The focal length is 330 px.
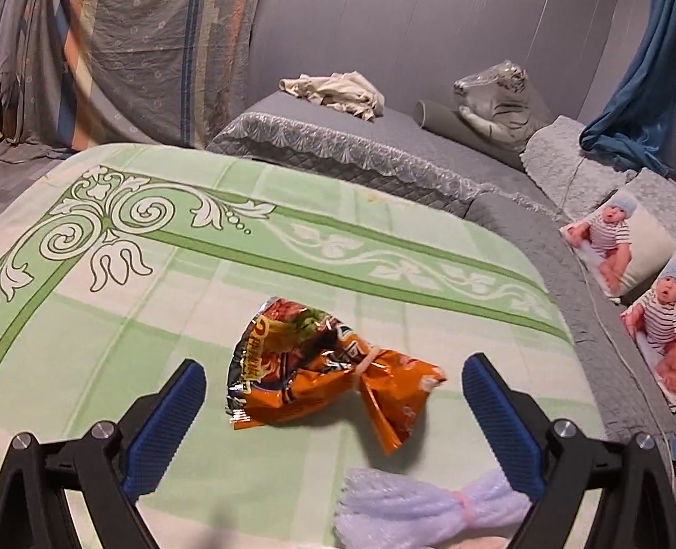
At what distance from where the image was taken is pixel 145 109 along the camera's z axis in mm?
1369

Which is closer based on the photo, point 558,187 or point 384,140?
point 384,140

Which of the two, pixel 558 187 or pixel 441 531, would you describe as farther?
pixel 558 187

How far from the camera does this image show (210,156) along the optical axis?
0.407 metres

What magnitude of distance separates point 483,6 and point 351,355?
221.1cm

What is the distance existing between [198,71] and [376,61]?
1.019 meters

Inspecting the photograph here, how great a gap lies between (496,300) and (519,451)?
30.8 cm

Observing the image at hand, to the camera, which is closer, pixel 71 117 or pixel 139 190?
pixel 139 190

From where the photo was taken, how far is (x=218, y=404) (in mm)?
189

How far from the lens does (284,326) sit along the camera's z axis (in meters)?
0.198

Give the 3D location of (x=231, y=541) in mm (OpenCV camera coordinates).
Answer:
(-57, 145, 128)

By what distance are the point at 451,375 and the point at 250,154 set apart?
1072mm

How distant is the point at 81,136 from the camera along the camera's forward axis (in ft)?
4.590

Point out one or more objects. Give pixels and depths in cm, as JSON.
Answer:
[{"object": "green bedspread", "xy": [81, 312], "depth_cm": 19.7}]

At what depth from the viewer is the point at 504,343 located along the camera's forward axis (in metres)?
0.295

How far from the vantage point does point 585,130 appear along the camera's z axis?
1.193 m

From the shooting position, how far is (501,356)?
281 millimetres

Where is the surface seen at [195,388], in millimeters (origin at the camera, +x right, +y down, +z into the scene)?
(-49, 39, 102)
